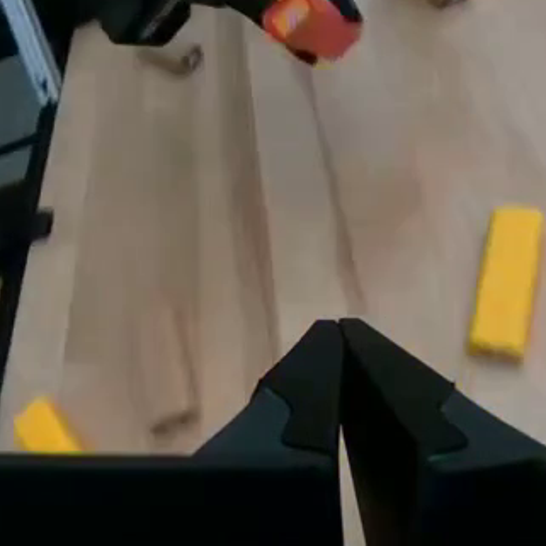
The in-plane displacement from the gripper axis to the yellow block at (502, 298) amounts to 8.6 centimeters right and 5.5 centimeters down.
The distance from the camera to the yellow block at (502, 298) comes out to 24.8 centimeters.
